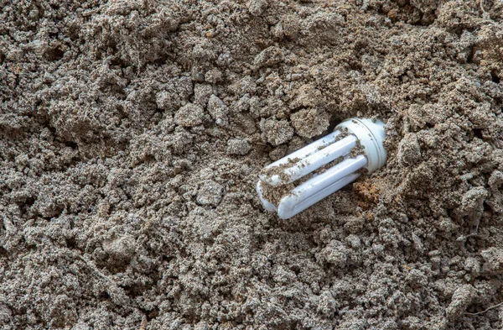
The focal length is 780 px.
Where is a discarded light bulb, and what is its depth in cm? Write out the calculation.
Position in the image: (320, 159)
Edge pixels: (261, 201), (384, 132)
Span in pixels = sqrt((384 - 261)^2 + (201 - 132)^2) = 141 px
Real span ≈ 11.4 cm
Distance = focal length * real span / span in pixels = 780 * 11.4 / 141 = 63.1 cm
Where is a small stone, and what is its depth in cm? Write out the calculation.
Position in the image: (309, 123)
Edge pixels: (292, 123), (329, 123)
Span in pixels = 329 - 292 = 37 px
Real span ≈ 3.1 cm
Distance = focal length * real span / span in pixels = 780 * 3.1 / 37 = 65.4 cm
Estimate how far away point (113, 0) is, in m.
0.68
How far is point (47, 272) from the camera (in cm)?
62.9
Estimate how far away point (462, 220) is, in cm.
63.9
